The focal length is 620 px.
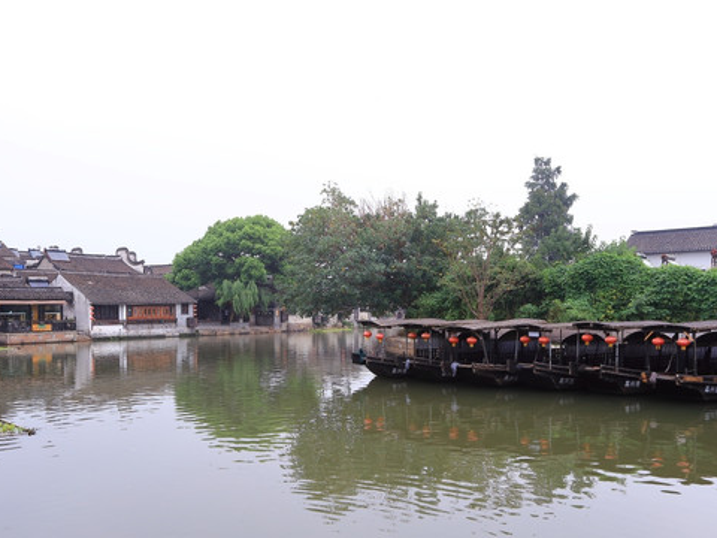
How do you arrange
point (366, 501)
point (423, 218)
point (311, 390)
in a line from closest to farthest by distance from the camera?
point (366, 501) < point (311, 390) < point (423, 218)

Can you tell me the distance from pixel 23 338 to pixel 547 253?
3203 centimetres

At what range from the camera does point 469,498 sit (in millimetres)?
9176

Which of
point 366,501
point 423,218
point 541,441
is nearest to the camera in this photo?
point 366,501

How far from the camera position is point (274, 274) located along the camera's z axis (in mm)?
53454

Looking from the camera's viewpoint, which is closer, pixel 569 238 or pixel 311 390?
pixel 311 390

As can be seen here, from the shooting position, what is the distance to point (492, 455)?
11.6m

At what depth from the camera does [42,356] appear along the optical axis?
3131 cm

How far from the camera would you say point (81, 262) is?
1972 inches

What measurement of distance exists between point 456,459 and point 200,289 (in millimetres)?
48330

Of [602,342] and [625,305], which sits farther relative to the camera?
[625,305]

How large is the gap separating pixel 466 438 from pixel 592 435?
266 cm

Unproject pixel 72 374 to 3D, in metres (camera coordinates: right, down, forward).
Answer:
(-11.10, 4.08, 24.00)

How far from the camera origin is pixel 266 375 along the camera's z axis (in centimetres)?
2360

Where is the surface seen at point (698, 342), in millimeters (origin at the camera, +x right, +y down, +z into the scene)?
(9396, 2043, 17385)

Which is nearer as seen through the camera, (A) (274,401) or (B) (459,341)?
(A) (274,401)

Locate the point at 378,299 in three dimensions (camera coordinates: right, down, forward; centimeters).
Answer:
(96, 147, 3000)

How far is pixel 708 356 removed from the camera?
17.3 metres

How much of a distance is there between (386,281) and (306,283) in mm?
4151

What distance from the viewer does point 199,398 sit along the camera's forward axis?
60.3 ft

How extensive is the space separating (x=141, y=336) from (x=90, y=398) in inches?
1107

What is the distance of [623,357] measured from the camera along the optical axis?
18533 millimetres

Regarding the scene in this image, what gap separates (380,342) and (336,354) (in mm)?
6292
